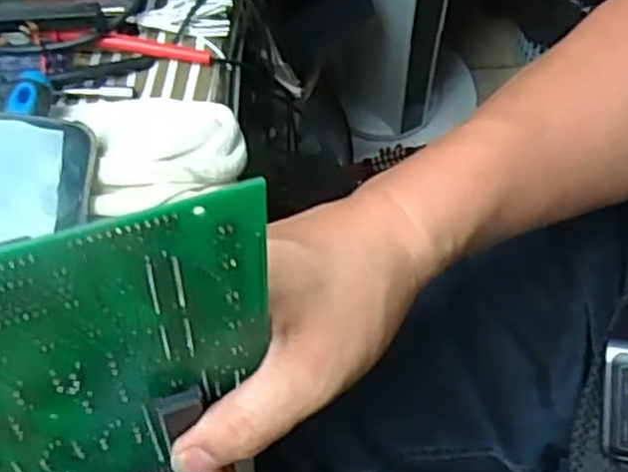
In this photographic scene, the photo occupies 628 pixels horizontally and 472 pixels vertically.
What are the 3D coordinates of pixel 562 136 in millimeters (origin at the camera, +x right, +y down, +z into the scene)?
(102, -41, 307)

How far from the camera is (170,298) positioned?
226 mm

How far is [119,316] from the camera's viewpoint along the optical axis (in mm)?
222

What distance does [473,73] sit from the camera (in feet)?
3.873

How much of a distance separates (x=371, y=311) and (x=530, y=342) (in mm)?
169

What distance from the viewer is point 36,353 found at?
22.1cm

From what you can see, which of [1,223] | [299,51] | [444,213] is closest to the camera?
[444,213]

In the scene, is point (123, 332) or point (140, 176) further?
point (140, 176)

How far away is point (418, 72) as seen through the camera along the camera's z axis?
1.028 metres

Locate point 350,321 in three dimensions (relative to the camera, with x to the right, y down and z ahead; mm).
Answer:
(13, 31, 270)

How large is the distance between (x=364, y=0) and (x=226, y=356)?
61.8 cm

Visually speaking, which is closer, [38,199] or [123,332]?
[123,332]

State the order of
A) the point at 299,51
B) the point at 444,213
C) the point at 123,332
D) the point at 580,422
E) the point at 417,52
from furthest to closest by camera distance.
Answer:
the point at 417,52 → the point at 299,51 → the point at 580,422 → the point at 444,213 → the point at 123,332

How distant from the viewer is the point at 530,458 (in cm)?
42.0

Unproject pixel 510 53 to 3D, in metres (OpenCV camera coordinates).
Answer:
(0.304, -0.282, 1.157)

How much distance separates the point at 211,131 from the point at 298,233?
142mm

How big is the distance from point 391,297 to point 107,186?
0.558 feet

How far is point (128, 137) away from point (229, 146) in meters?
0.054

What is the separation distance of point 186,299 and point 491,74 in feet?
3.411

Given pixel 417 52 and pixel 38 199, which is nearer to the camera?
pixel 38 199

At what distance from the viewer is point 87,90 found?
41.8 cm

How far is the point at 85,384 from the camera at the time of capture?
0.242 metres

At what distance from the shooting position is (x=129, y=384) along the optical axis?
0.828 ft
